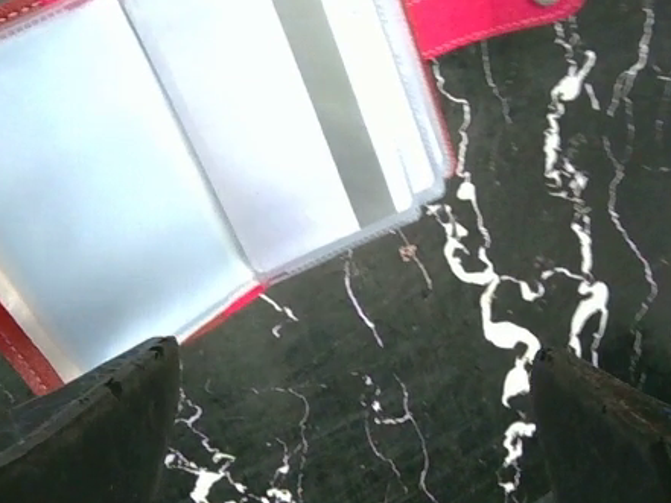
Operator: I'm trying to figure out if the spot at 451,298 or the spot at 259,50 is closer to the camera. Which?
Options: the spot at 259,50 | the spot at 451,298
Robot: the spot at 259,50
Operator: camera to the spot at 423,199 distance pls
Options: 9.7 cm | 21.0 cm
Robot: 21.0 cm
Operator: distance camera the spot at 145,394
Options: 7.4 cm | 13.0 cm
Robot: 13.0 cm
Operator: Give the depth of the spot at 276,243 relative to the camera.
Options: 10.9 cm | 20.2 cm | 69.3 cm | 37.4 cm
Robot: 20.2 cm
Operator: Tell me: the spot at 571,420 or the spot at 163,347, which is nearer the camera?
Options: the spot at 571,420 | the spot at 163,347
Robot: the spot at 571,420
Operator: Q: distance between the spot at 571,420 and the spot at 276,243?
Options: 16.9 cm | 10.8 cm
Robot: 10.8 cm
